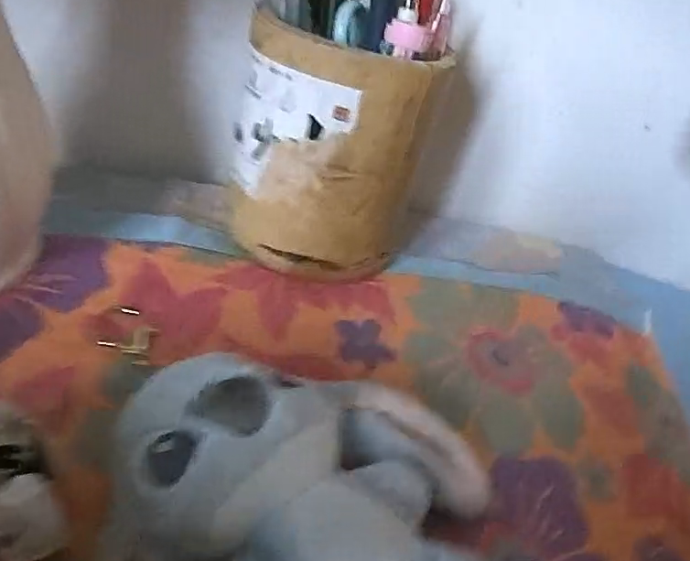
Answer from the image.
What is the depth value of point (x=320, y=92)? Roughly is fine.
Roughly 224 mm from the viewpoint.
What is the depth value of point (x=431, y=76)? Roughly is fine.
Roughly 226 mm from the viewpoint.
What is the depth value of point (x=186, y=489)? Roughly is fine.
Roughly 136 mm from the viewpoint.
